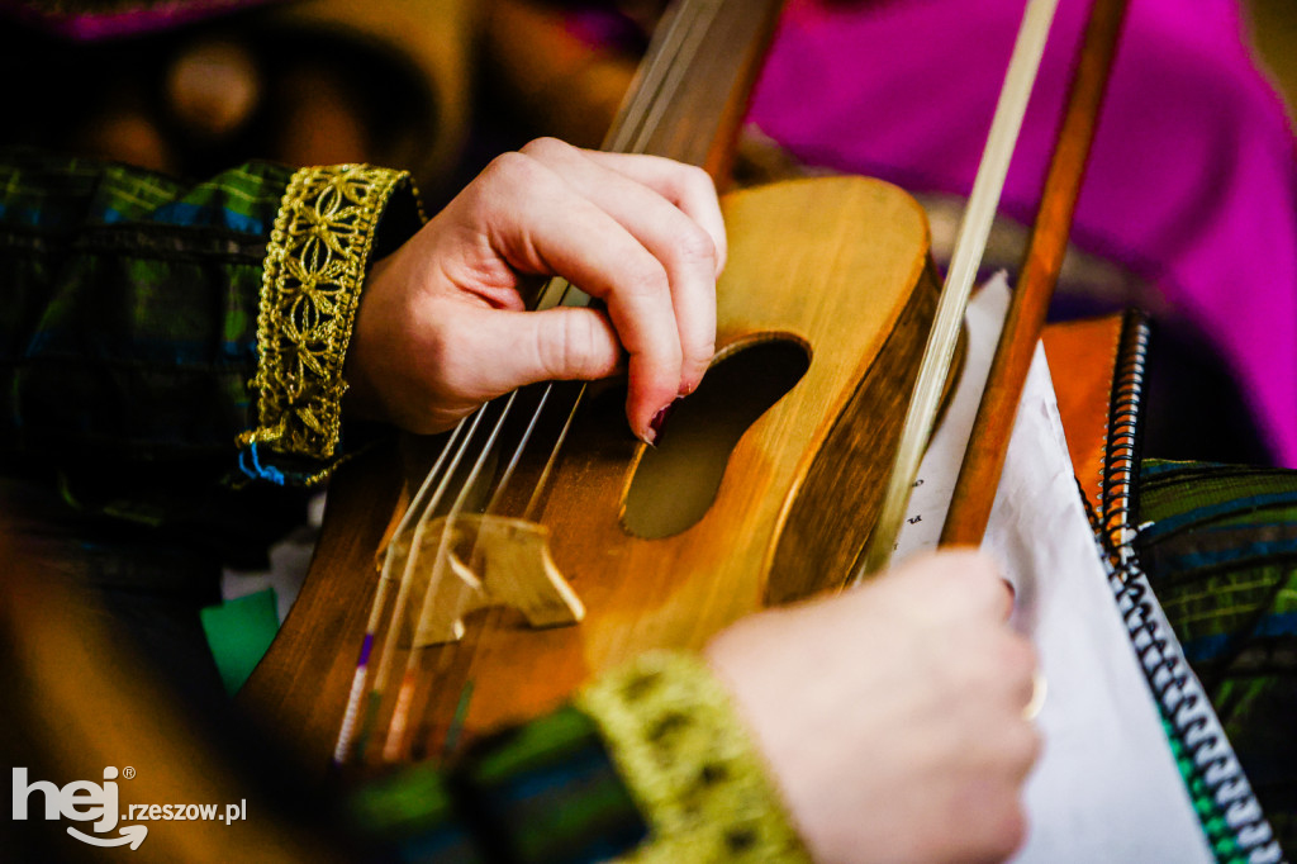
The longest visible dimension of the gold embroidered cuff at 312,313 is twelve centimetres.
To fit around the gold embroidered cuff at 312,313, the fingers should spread three centimetres.
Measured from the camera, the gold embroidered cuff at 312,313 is thirty-five centimetres away.
